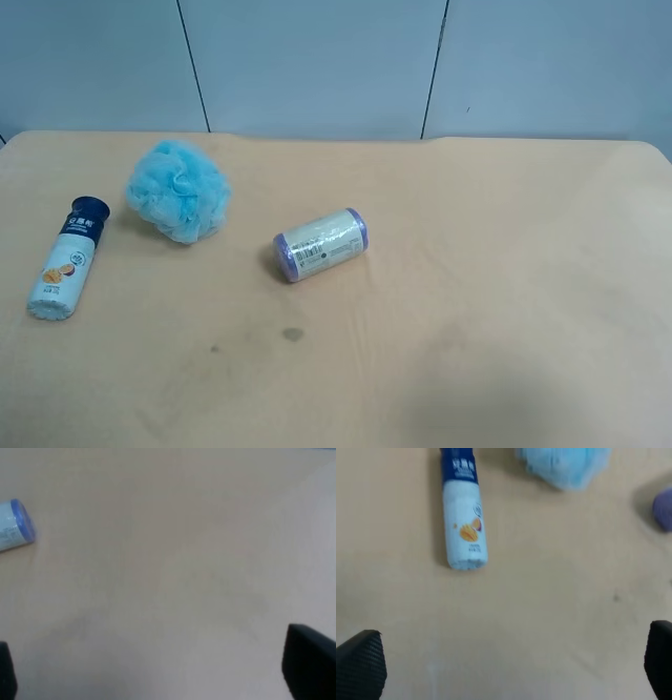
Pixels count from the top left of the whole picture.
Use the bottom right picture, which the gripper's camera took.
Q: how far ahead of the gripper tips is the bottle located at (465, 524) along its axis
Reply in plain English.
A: Still 27.5 cm.
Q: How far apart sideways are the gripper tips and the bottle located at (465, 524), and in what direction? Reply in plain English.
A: Just about 4.8 cm left.
